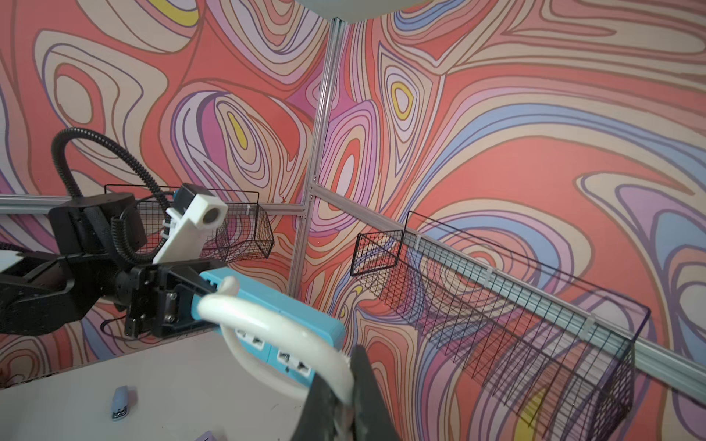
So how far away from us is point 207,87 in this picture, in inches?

24.8 in.

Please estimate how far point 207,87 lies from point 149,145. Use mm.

194 mm.

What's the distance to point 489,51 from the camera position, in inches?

19.4 in.

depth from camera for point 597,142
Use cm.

37.9 cm.

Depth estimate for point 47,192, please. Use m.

0.513 m.

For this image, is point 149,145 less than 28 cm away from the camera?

No.

